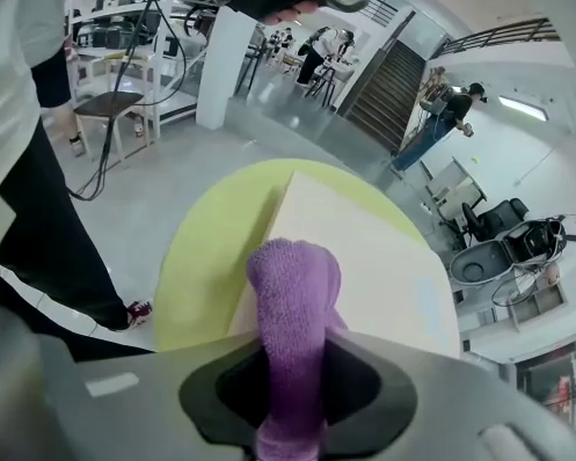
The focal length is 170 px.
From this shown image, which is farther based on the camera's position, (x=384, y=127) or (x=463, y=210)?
(x=384, y=127)

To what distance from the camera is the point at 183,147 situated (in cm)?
128.3

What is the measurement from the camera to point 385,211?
0.41 meters

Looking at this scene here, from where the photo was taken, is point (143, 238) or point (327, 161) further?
point (327, 161)

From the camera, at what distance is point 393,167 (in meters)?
2.23

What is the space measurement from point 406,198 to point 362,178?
0.73 m

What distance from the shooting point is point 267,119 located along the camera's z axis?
1479mm

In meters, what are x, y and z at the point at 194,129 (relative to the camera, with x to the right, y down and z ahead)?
(-0.894, -0.961, 1.440)

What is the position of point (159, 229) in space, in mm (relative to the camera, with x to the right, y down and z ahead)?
(-756, -11, 909)

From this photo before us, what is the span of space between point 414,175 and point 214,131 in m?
3.19

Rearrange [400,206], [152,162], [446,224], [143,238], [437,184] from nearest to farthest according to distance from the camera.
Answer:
[143,238], [152,162], [400,206], [446,224], [437,184]

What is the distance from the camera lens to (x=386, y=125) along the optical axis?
9.103 ft

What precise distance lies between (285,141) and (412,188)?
6.141 feet

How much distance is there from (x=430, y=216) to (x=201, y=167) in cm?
262.5

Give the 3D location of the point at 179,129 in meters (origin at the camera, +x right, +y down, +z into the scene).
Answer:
(-1.013, -0.941, 1.370)

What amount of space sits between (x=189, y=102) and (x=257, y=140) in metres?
0.78

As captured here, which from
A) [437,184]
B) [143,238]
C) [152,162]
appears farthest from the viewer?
[437,184]

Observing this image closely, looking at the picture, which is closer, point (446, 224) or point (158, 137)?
point (158, 137)

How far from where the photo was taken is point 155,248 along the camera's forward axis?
85.3 cm

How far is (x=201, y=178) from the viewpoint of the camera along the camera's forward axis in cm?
119.7

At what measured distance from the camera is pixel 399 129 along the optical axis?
2802 millimetres

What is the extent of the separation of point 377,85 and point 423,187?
2363 mm

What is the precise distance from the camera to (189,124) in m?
1.45
